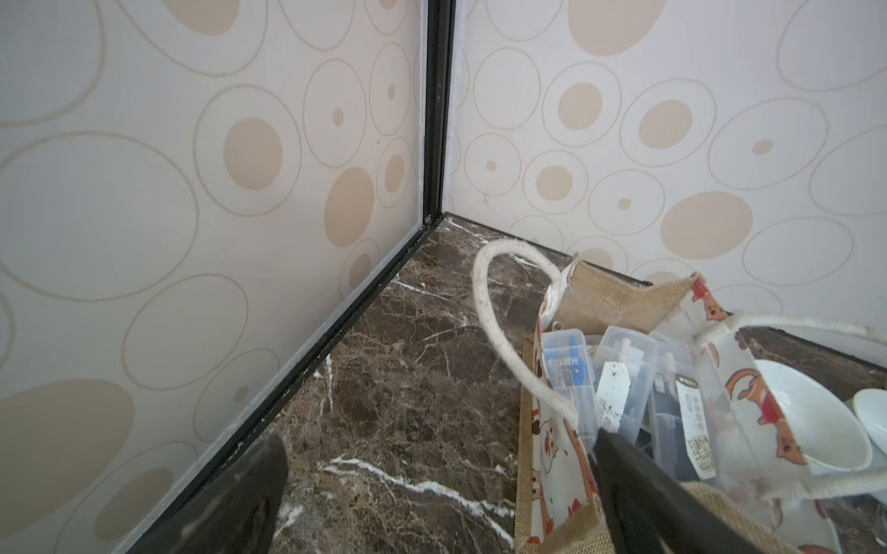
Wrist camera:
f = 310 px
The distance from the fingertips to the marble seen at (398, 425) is 25.5 cm.
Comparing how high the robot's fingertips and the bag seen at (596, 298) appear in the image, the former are lower.
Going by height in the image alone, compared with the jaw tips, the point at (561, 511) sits lower.
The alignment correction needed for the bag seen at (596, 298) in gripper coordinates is 15.5 cm to the right and 6.9 cm down.
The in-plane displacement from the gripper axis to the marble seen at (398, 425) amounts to 4.3 cm to the left and 19.1 cm down.
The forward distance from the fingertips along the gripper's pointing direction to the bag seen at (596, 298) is 20.5 cm.
